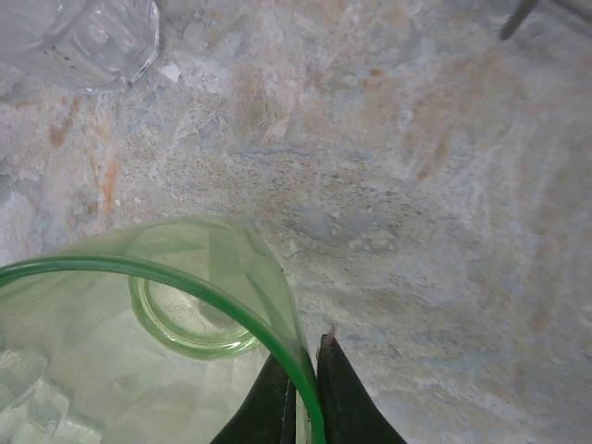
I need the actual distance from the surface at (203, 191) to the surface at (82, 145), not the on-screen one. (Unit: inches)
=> roughly 3 in
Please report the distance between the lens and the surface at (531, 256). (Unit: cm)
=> roughly 16 cm
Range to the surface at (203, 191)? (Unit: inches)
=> roughly 7 in
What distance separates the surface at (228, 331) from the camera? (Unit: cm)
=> roughly 16 cm
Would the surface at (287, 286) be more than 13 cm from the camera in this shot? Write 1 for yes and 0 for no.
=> 1
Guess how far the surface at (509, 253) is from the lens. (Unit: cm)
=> roughly 16 cm
